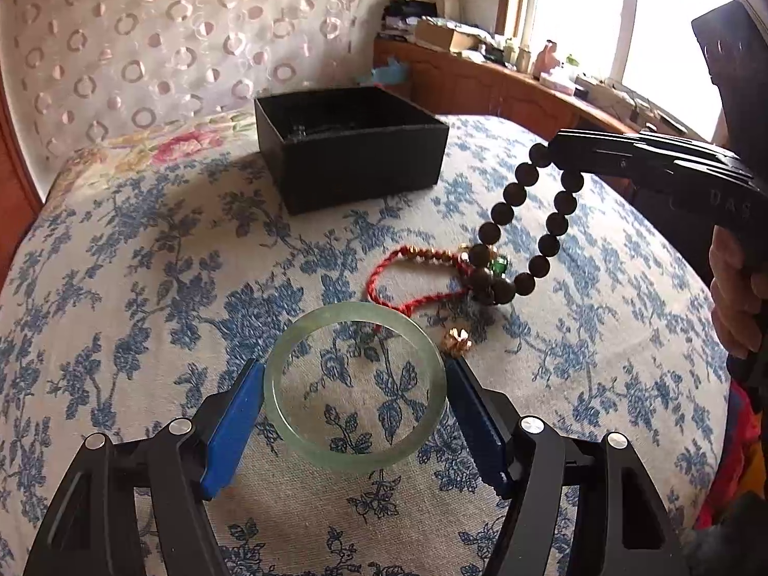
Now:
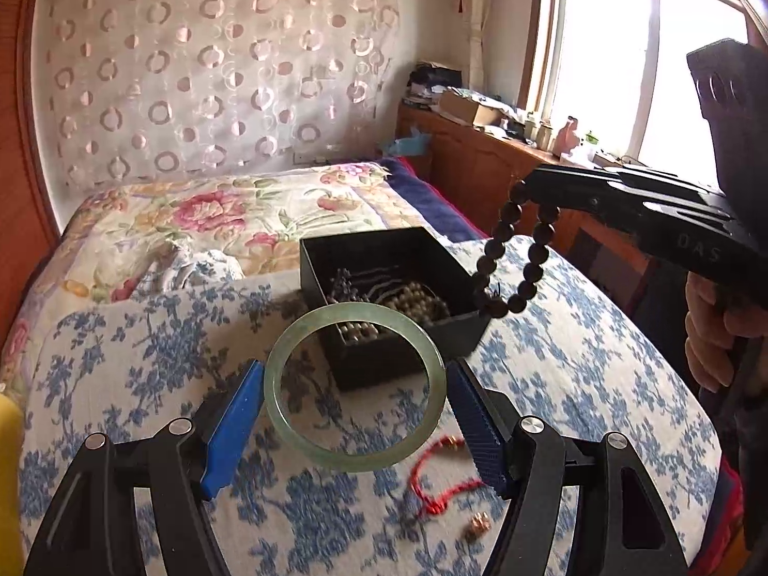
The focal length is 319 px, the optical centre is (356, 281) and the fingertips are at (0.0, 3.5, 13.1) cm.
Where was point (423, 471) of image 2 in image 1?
[381, 282]
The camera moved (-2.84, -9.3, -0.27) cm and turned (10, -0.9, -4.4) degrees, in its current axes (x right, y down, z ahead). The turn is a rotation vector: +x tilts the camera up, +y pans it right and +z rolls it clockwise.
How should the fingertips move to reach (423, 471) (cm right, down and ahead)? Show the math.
Same point in image 1: (381, 282)
Lens distortion: too large to triangulate
Depth ≈ 18.0 cm
Right of the camera ≈ 4.4 cm
Down from the camera ≈ 12.6 cm
Offset = (right, down, depth) - fingertips = (4.4, 12.6, 18.0) - (0.0, 3.5, 13.1) = (4.4, 9.1, 4.9) cm
Between the fingers? no
